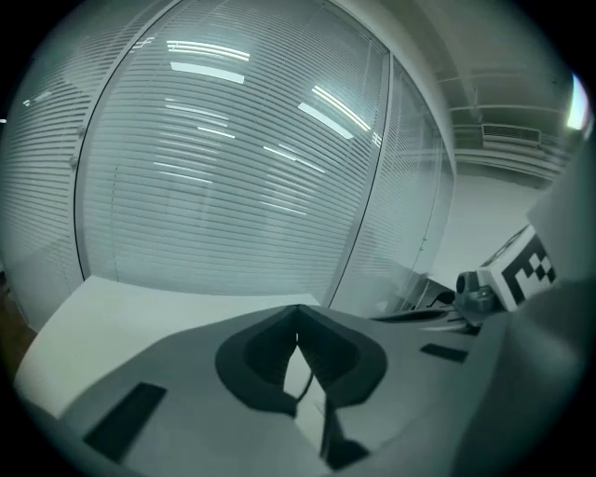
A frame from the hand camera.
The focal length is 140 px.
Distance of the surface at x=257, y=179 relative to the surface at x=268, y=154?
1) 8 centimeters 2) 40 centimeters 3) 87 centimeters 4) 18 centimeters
1
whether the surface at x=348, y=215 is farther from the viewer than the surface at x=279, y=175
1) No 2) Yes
2
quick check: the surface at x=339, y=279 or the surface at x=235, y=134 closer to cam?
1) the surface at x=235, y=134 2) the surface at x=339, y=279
1
